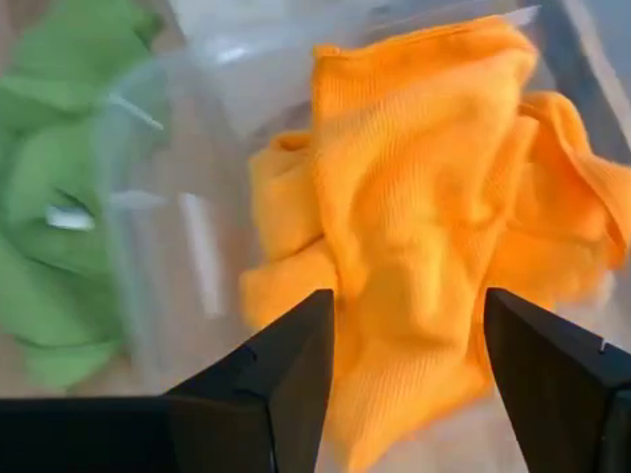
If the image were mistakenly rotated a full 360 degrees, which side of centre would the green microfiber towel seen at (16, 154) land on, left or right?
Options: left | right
left
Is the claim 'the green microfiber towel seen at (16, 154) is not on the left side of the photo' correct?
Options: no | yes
no
